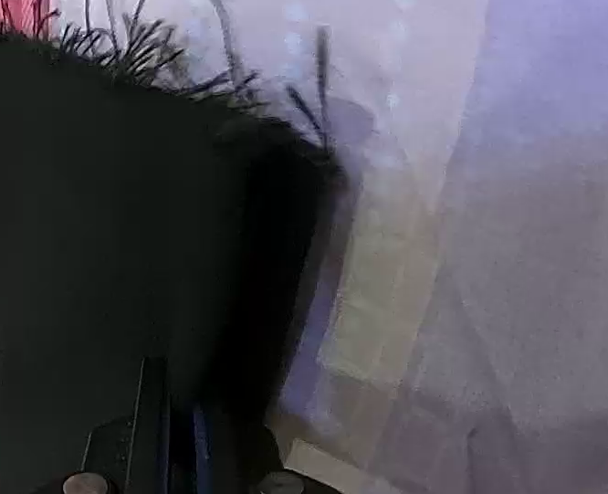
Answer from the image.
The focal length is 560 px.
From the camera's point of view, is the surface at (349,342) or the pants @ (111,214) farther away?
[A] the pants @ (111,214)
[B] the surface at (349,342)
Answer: [A] the pants @ (111,214)
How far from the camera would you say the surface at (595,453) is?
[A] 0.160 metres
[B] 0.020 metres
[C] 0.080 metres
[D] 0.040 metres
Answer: [C] 0.080 metres
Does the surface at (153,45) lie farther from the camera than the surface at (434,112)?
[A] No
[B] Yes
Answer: [B] Yes
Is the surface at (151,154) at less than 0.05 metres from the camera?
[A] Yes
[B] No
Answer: [B] No
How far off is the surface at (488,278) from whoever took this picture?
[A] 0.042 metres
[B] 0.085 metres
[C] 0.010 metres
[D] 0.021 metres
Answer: [B] 0.085 metres
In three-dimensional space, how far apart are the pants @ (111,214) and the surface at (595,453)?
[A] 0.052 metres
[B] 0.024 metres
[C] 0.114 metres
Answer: [C] 0.114 metres
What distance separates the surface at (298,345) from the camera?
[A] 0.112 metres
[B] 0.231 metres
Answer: [A] 0.112 metres
